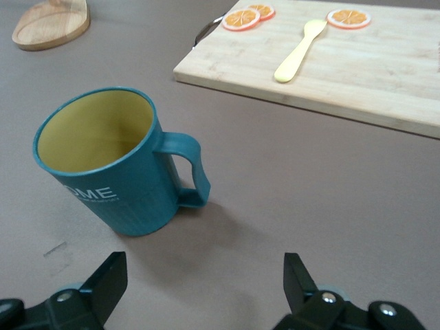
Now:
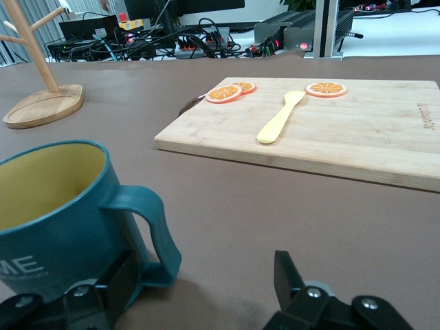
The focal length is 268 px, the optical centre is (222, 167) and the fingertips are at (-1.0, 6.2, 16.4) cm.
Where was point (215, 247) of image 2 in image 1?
[235, 177]
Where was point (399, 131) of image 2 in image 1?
[412, 74]
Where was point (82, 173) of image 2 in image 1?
[126, 116]
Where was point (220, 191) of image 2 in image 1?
[238, 127]
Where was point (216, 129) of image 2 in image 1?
[234, 63]
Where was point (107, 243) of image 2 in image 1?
[157, 177]
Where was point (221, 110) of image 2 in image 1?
[239, 40]
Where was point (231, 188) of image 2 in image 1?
[248, 124]
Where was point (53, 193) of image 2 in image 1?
[101, 132]
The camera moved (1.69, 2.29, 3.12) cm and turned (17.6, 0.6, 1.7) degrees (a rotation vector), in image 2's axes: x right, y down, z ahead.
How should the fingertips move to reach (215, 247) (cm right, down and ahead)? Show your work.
In image 1: (235, 177)
Lens distortion: small
With the camera's turn undone = (235, 177) rotated by (-17.6, -0.6, -1.7) degrees = (234, 263)
Shift in x = 234 - 215 = 19 px
Pixels from centre = 234 - 222 = 12 px
Depth = (focal length * move right - pixels from centre * move ahead) / shift = (268 * 1.69 - 12 * 3.12) / 19 = (452.92 - 37.44) / 19 = 415.48 / 19 = 21.9 cm
Right of the camera = (x - centre x) * depth / focal length = (215 - 222) * 21.9 / 268 = -0.6 cm
Down from the camera = (y - centre y) * depth / focal length = (247 - 167) * 21.9 / 268 = 6.5 cm
From the fingertips = (right, down, depth) - fingertips = (-0.6, 6.5, 21.9) - (-1.0, 6.2, 16.4) = (0.4, 0.3, 5.5) cm
Is that point where the fingertips would close? no
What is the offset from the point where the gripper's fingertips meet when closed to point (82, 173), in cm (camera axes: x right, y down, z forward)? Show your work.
In image 1: (126, 116)
Lens distortion: small
With the camera's turn undone = (126, 116) rotated by (-17.6, -0.6, -1.7) degrees = (123, 202)
Shift in x = 123 - 82 = 41 px
Pixels from centre = 123 - 222 = -99 px
Depth = (focal length * move right - pixels from centre * move ahead) / shift = (268 * 1.69 - (-99) * 3.12) / 41 = (452.92 - (-308.88)) / 41 = 761.8 / 41 = 18.6 cm
Right of the camera = (x - centre x) * depth / focal length = (82 - 222) * 18.6 / 268 = -9.7 cm
Down from the camera = (y - centre y) * depth / focal length = (173 - 167) * 18.6 / 268 = 0.4 cm
From the fingertips = (right, down, depth) - fingertips = (-9.7, 0.4, 18.6) - (-1.0, 6.2, 16.4) = (-8.7, -5.8, 2.2) cm
Is that point where the fingertips would close? no
